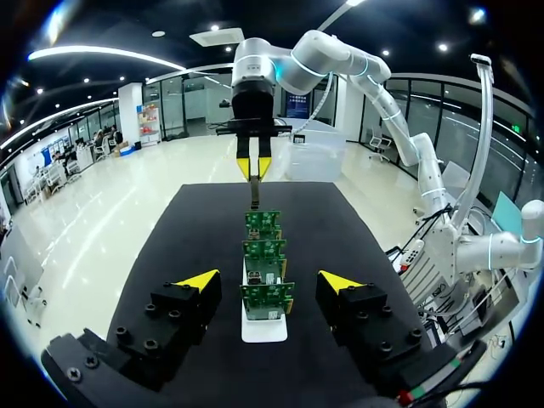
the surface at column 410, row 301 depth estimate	28.8 cm
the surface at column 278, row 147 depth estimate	274.3 cm
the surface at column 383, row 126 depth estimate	408.1 cm
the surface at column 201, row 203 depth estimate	60.8 cm
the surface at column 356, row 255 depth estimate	43.0 cm
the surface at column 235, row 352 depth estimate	22.5 cm
